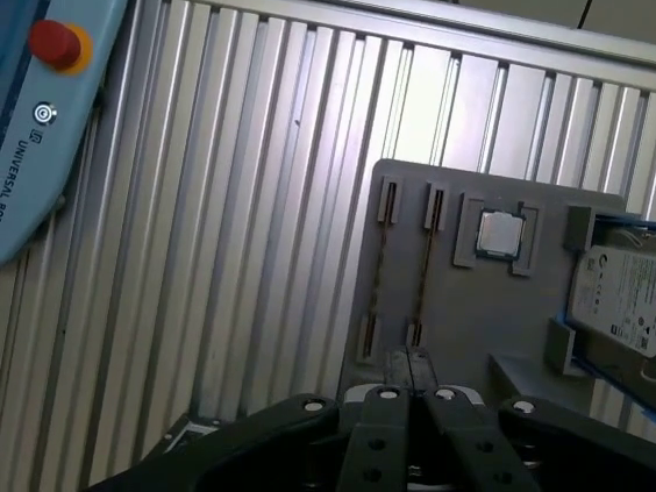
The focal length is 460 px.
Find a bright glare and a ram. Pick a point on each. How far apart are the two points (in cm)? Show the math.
Bright glare: at (418, 97), depth ≈ 37.2 cm
Ram: at (422, 277), depth ≈ 36.4 cm
Offset in the image plane ≈ 14.5 cm
Depth offset = 37.2 − 36.4 = 0.8 cm
Total distance = √(offset in the image plane² + depth offset²) = √(14.5² + 0.8²) = 14.5 cm
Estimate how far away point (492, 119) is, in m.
0.372
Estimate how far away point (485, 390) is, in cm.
37.3
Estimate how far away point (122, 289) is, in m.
0.374
